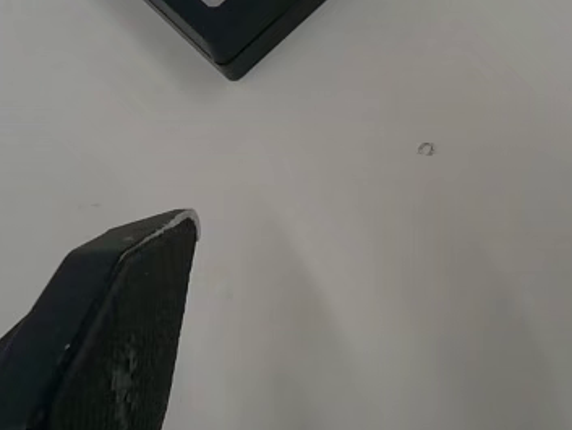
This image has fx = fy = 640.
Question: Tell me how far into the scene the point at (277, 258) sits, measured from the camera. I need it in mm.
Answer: Looks like 143 millimeters.

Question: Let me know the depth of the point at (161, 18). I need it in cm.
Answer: Roughly 17 centimeters from the viewpoint.

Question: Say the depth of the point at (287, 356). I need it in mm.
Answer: I'd say 136 millimeters.

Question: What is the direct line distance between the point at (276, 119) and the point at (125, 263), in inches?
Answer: approx 3 inches

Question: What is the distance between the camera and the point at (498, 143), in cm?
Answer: About 14 centimeters from the camera.

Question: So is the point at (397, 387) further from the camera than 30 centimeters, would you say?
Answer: no

